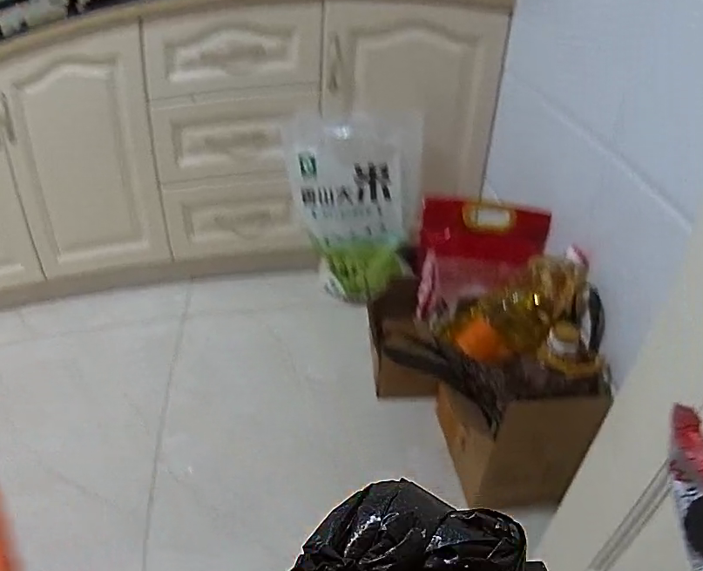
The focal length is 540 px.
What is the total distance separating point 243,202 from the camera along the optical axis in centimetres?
144.3

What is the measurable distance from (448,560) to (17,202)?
1.582 meters

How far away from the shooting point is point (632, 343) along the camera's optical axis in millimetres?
741

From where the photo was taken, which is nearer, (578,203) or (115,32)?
(578,203)

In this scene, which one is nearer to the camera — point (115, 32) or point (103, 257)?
point (115, 32)

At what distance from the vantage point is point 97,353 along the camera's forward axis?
1.302 m

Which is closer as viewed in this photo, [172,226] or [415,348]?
[415,348]

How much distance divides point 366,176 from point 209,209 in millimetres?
424

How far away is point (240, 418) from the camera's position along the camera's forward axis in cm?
112.1

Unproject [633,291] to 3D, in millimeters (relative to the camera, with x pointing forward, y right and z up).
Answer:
(741, 404, 9)

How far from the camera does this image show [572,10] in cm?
88.4

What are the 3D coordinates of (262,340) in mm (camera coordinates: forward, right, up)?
(1325, -212, -126)

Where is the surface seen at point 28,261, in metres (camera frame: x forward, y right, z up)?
(1.439, -0.937, 0.133)

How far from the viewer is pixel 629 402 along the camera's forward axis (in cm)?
52.8

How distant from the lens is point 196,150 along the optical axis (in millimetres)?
1342

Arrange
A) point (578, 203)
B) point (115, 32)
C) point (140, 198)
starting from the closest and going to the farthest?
point (578, 203) < point (115, 32) < point (140, 198)

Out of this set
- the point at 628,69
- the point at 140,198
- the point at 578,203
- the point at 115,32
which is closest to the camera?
the point at 628,69

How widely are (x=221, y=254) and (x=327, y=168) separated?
1.335ft

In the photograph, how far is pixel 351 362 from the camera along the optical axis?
126.0 cm

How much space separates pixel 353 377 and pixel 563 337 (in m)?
0.521

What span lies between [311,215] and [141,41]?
2.030 feet

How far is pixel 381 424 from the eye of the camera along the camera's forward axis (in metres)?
1.111

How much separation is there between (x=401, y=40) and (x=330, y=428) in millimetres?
897
